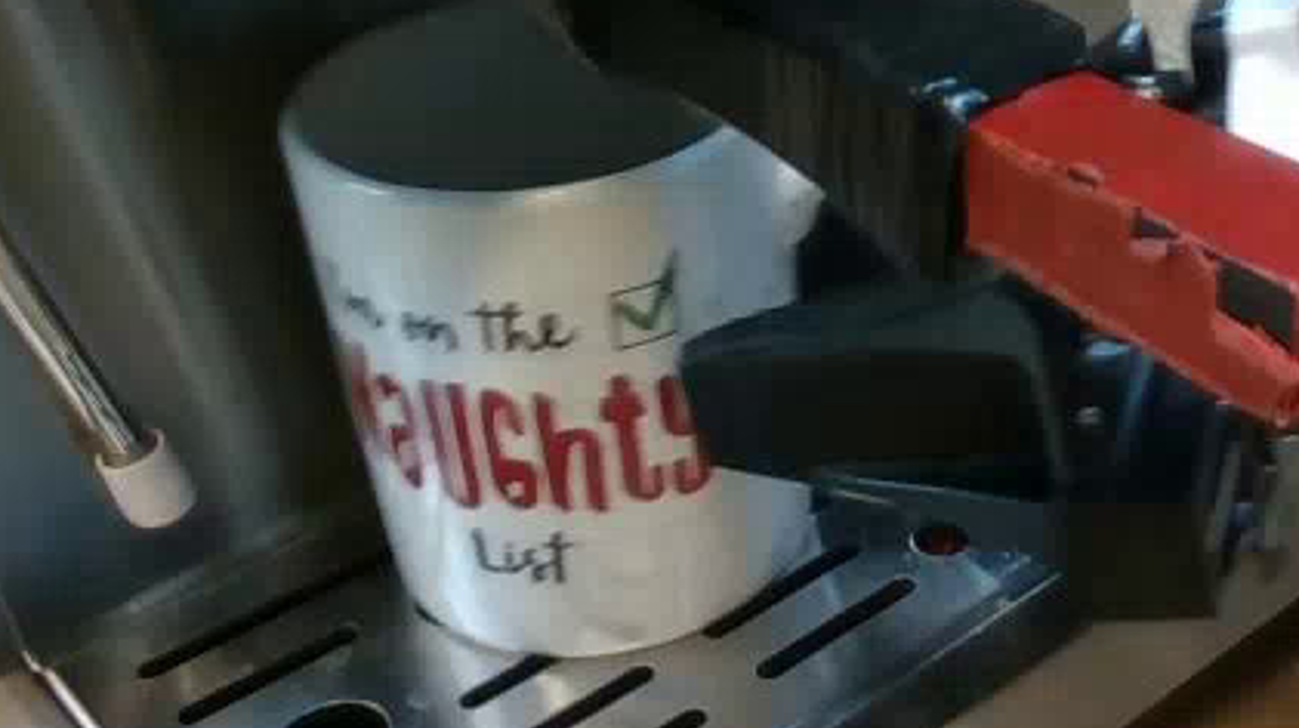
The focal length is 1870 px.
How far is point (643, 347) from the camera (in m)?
0.300
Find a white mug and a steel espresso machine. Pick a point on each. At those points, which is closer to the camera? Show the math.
White mug: at (522, 220), depth ≈ 28.0 cm
Steel espresso machine: at (91, 220), depth ≈ 31.3 cm
Depths: 28.0 < 31.3
Closer to the camera: white mug
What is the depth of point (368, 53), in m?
0.314
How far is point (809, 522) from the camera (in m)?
0.361
